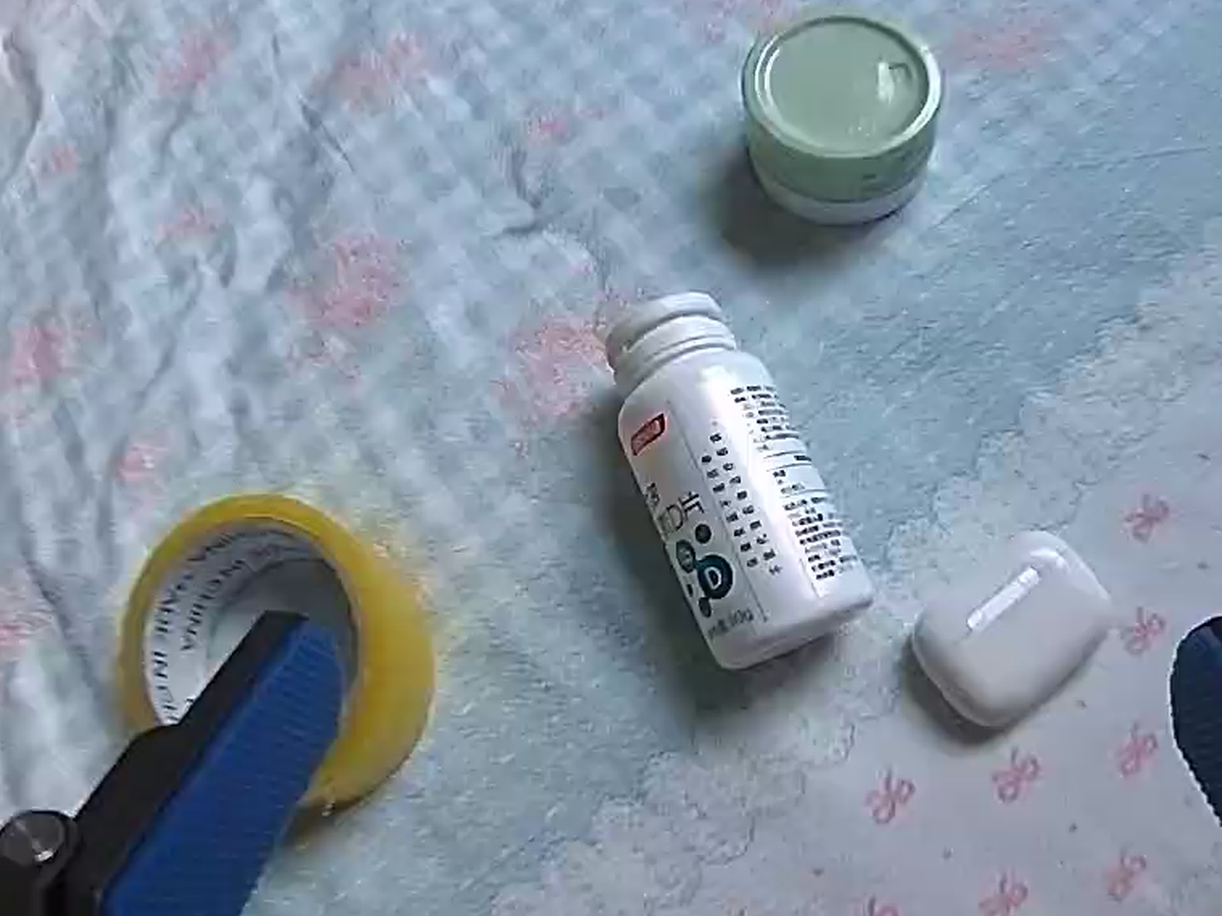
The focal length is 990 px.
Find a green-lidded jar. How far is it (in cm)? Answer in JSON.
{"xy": [841, 90], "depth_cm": 31.8}
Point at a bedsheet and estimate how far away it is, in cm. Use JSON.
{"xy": [214, 76], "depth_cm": 37.5}
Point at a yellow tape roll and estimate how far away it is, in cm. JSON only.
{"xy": [250, 556], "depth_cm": 26.3}
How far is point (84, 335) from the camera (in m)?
0.32
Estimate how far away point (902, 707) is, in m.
0.26
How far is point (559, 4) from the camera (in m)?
0.38
